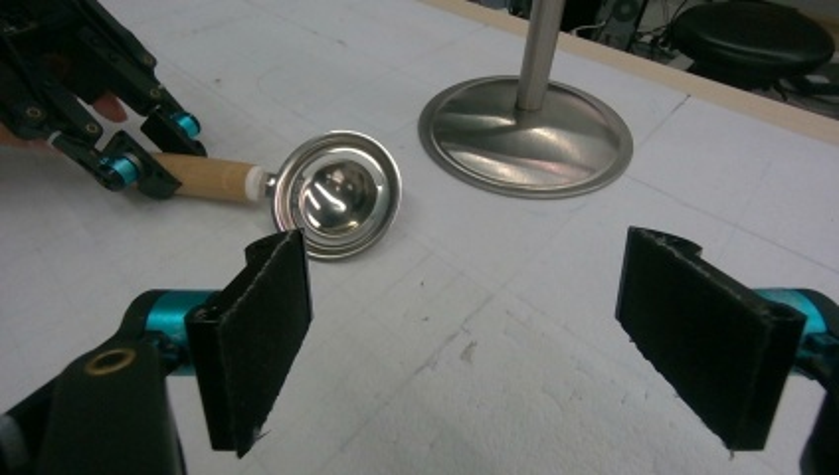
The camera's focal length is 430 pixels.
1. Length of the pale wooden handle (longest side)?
Around 55 millimetres.
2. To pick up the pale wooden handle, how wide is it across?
Around 22 millimetres.
